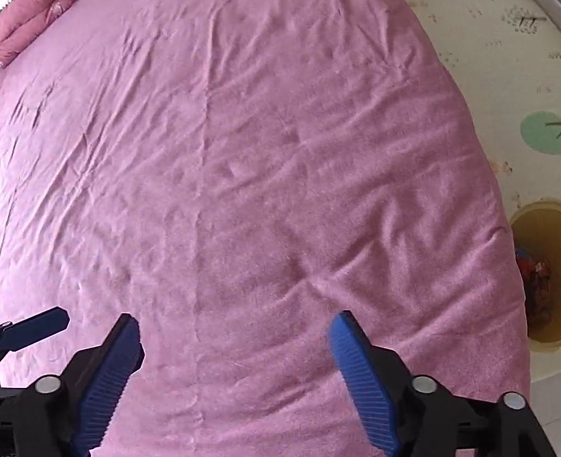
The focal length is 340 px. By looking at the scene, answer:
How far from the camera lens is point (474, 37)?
3.145 feet

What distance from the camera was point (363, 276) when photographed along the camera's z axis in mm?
359

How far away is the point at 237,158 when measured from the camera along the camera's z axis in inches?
18.25

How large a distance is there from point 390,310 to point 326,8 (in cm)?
49.9

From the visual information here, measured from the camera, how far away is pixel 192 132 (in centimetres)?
51.0

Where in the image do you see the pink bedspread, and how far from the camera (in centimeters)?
[226, 136], 48.4 centimeters

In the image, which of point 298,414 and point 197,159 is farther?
point 197,159

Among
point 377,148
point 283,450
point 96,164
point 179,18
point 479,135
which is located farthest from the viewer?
point 479,135

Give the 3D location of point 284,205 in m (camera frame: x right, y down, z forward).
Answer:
(0.006, -0.028, 0.416)

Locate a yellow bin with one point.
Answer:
(560, 274)

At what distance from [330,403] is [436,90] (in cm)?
41.3

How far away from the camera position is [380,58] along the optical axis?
1.464 feet

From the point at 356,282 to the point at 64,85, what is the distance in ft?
3.067

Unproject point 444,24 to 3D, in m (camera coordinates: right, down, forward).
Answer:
(0.656, -0.765, 1.012)

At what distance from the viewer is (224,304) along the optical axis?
39.8cm

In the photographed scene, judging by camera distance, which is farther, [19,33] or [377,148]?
[19,33]

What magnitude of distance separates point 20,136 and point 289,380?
1.018 m

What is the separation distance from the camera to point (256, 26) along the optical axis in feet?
1.791

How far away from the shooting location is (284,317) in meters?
0.368
